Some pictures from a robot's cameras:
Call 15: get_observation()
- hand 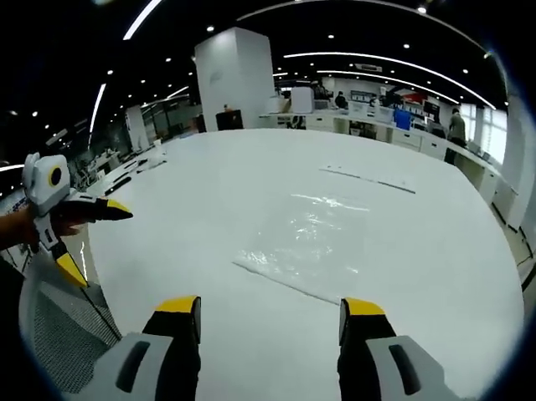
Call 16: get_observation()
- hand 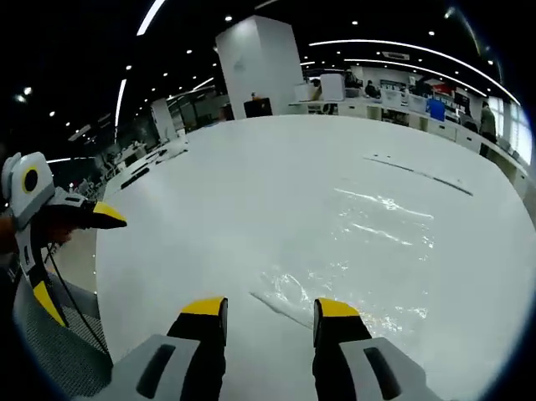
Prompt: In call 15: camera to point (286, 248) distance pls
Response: About 26.1cm.

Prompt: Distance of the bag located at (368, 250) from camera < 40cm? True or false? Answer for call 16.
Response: True.

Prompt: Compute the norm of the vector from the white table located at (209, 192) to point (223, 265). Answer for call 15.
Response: About 24.6cm.

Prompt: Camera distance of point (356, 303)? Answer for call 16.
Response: About 13.0cm.

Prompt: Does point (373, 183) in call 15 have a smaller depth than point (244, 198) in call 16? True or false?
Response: False.

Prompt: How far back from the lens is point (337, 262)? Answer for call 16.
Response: About 17.0cm.

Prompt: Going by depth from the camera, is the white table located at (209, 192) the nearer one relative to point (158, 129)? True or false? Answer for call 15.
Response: True.

